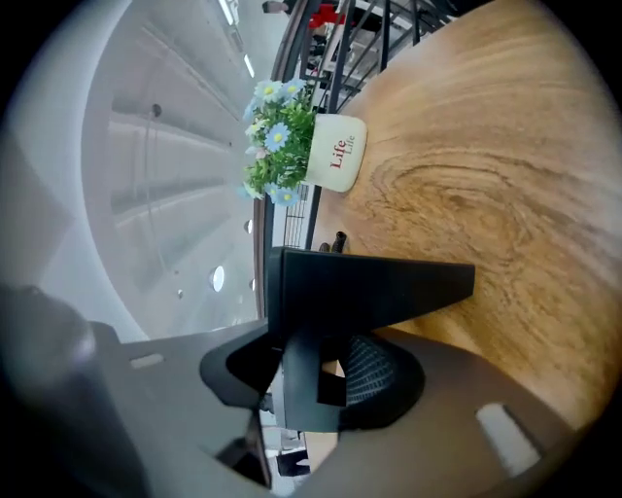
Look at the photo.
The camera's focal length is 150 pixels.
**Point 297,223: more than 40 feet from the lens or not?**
no

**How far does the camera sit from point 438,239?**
I'd estimate 0.3 feet.

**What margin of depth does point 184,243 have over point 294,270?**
Around 9.2 feet deeper.

